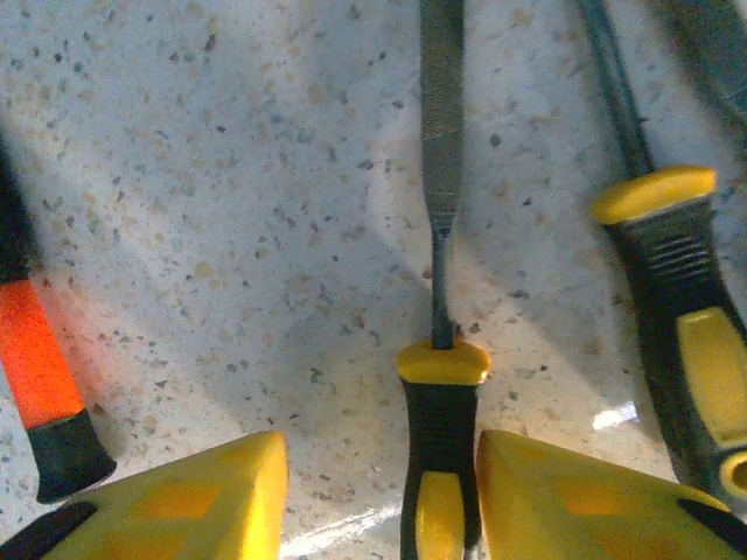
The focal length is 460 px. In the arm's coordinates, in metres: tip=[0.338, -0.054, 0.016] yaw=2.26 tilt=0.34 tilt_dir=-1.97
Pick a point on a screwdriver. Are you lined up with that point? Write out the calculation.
Screwdriver: at (655, 215)
Going straight down, the gripper lands at: (385, 442)
Error right in the image ≈ 0.044 m
Error up in the image ≈ 0.048 m
Image right, in the arm's axes = (cos(yaw), sin(yaw)) = (cos(2.26), sin(2.26)) = (-0.636, 0.772)
Image up, in the arm's axes = (-sin(yaw), cos(yaw)) = (-0.772, -0.636)
Move = error right · image right + error up · image up = 0.044 · (-0.636, 0.772) + 0.048 · (-0.772, -0.636) = (-0.065, 0.003) m
Goal = tip + move = (0.338, -0.054) + (-0.065, 0.003) = (0.273, -0.051) m
Distance to move = √((-0.065)² + 0.003²) = 0.065 m
Lined up (within 0.02 m)? 0.065 ≥ 0.02, so no
